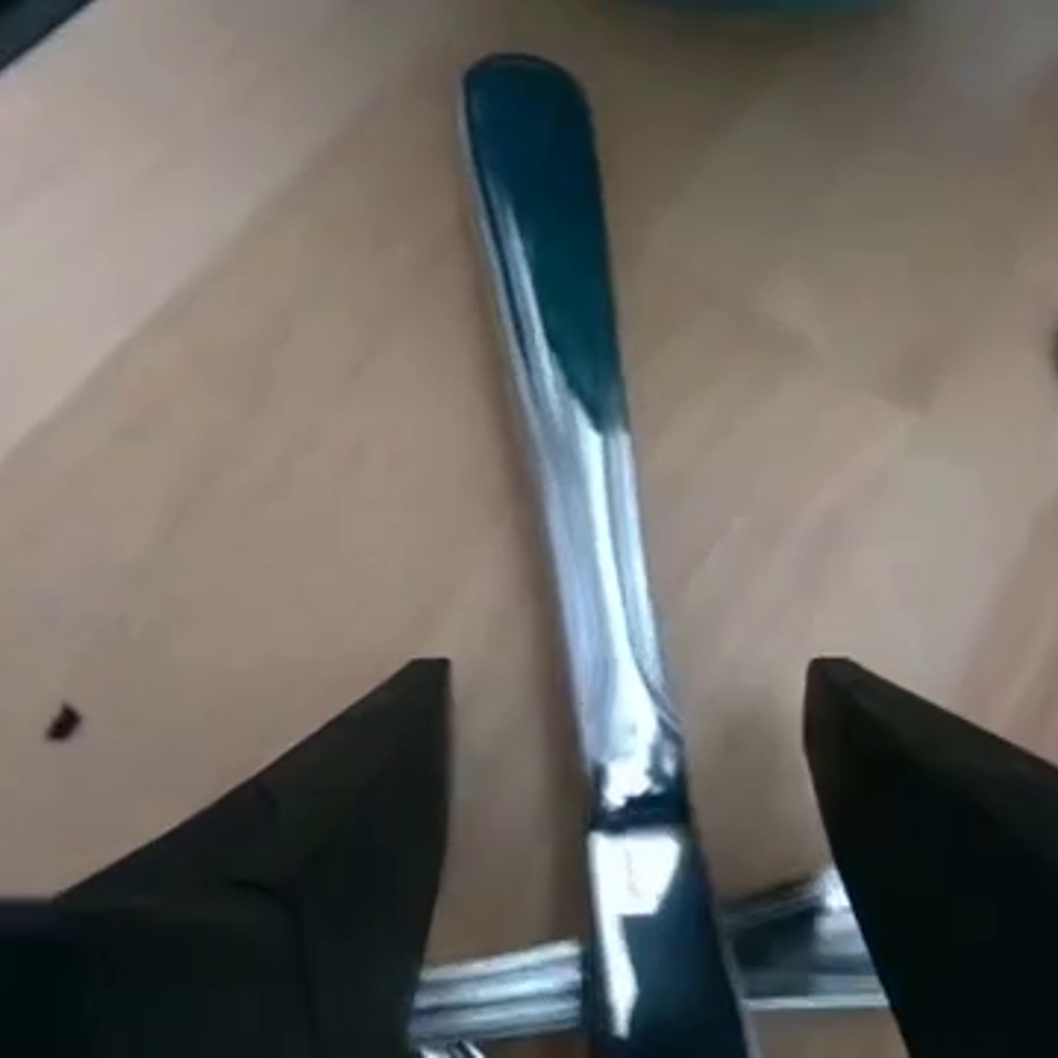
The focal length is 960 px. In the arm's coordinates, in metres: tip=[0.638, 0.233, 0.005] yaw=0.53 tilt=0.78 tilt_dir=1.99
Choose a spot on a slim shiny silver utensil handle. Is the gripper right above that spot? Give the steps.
Slim shiny silver utensil handle: pixel (577, 442)
Where the gripper would land: (629, 696)
Gap right in the picture ≈ -0.008 m
Gap up in the picture ≈ 0.024 m
Picture right, in the arm's axes = (cos(yaw), sin(yaw)) = (cos(0.53), sin(0.53)) = (0.863, 0.506)
Picture up, in the arm's axes = (-sin(yaw), cos(yaw)) = (-0.506, 0.863)
Move = gap right × picture right + gap up × picture up = -0.008 × (0.863, 0.506) + 0.024 × (-0.506, 0.863) = (-0.019, 0.017) m
Goal = tip + move = (0.638, 0.233) + (-0.019, 0.017) = (0.619, 0.250) m
Distance to move = √((-0.019)² + 0.017²) = 0.025 m
Lined up (within 0.02 m)? 0.025 ≥ 0.02, so no
